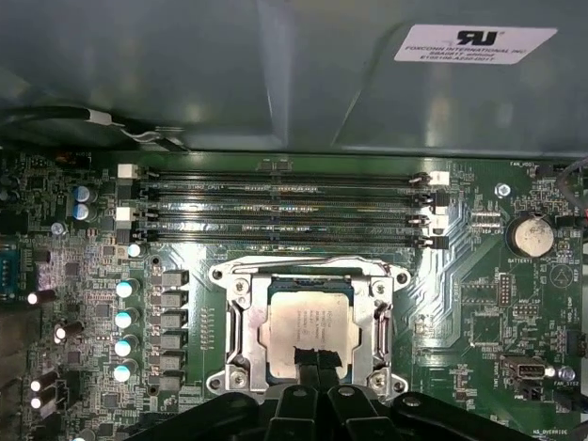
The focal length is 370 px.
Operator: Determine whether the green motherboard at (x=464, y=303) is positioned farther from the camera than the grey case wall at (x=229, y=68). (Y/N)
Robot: Y
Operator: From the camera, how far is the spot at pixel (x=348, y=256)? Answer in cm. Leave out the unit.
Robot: 18.9
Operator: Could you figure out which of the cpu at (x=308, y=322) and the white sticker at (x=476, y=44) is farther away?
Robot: cpu
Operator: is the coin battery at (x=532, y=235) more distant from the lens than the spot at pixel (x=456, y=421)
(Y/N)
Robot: Y
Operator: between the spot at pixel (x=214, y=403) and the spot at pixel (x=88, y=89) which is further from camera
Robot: spot at pixel (x=88, y=89)
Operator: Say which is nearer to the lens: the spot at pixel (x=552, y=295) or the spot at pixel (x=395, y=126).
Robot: spot at pixel (x=395, y=126)
